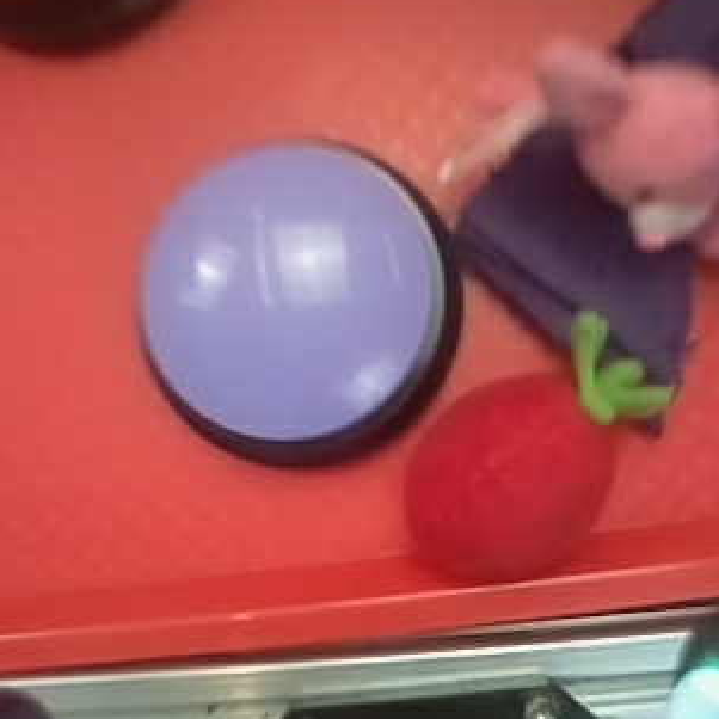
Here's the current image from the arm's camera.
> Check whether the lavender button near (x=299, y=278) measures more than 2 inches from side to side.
Yes.
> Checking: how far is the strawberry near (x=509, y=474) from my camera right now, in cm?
17.6 centimetres.
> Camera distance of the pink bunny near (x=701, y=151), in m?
0.169 metres.
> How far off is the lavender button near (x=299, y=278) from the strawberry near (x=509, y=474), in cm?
6.7 centimetres.
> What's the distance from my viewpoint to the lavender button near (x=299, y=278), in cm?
18.5 centimetres.
